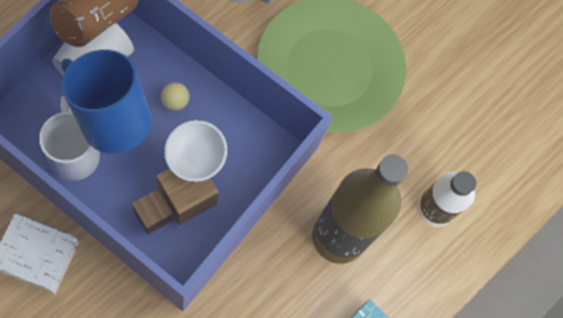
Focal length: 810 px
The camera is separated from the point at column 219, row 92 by 1178 millimetres.
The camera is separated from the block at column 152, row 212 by 1068 millimetres.
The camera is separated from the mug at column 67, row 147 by 1119 millimetres.
